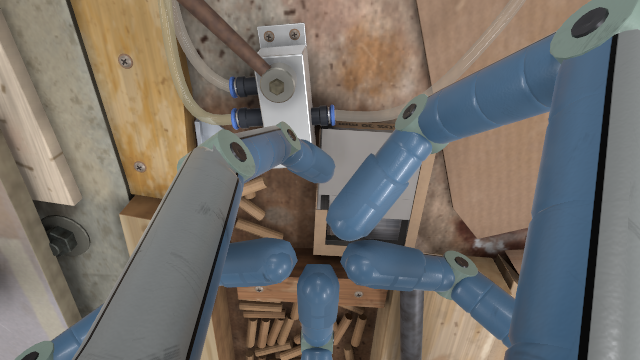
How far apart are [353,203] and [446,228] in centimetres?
26.0

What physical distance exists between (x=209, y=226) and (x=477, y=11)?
252 mm

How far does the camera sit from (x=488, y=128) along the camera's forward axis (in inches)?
3.42

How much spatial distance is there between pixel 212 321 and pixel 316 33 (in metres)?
0.27

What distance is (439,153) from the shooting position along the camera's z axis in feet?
1.00

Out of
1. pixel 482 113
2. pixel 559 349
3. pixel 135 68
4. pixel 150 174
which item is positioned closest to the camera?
pixel 559 349

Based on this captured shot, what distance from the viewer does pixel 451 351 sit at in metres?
0.35

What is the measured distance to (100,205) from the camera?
12.20 inches

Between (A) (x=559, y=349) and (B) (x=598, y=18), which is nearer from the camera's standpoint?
(A) (x=559, y=349)

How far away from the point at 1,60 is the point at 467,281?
0.987ft

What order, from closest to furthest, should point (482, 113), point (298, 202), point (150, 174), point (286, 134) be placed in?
1. point (482, 113)
2. point (286, 134)
3. point (150, 174)
4. point (298, 202)

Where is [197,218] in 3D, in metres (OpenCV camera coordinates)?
(-0.022, 0.007, 0.065)

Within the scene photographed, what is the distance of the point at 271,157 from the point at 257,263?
3.4 cm

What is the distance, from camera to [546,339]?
39 mm

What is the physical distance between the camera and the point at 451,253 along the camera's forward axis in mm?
135

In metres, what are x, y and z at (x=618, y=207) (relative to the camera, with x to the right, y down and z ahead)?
(0.034, 0.003, 0.042)

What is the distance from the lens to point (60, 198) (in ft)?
0.96

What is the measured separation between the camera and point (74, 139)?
28.1 cm

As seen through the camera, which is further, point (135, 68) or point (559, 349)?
point (135, 68)

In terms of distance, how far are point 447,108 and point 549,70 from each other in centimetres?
2.5

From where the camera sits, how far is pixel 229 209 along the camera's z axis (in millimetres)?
75

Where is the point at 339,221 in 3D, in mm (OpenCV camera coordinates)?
(6, 12, 110)

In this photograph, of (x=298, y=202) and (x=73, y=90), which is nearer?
(x=73, y=90)
